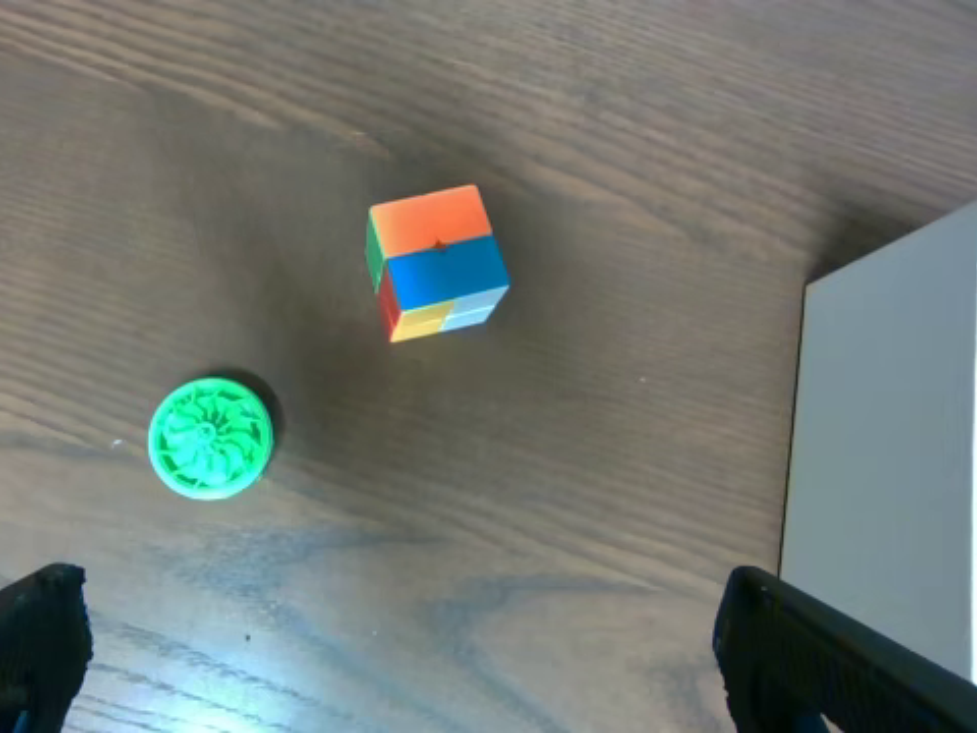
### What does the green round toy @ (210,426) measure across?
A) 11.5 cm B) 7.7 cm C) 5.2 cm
C) 5.2 cm

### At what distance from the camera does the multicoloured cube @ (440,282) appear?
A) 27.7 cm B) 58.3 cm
A) 27.7 cm

